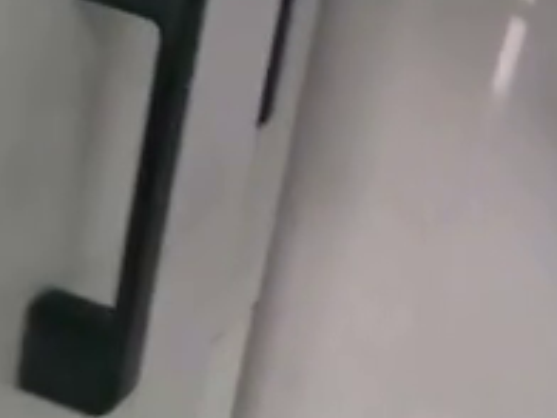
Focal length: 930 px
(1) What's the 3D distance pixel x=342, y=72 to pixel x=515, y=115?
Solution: 15.1 cm.
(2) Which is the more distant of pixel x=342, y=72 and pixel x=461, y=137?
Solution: Pixel x=461, y=137.
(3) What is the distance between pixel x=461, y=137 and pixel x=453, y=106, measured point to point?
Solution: 2.3 cm.
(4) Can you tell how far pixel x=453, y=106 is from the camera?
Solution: 64.4 cm.
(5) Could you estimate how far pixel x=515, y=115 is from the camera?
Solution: 64.5 cm.
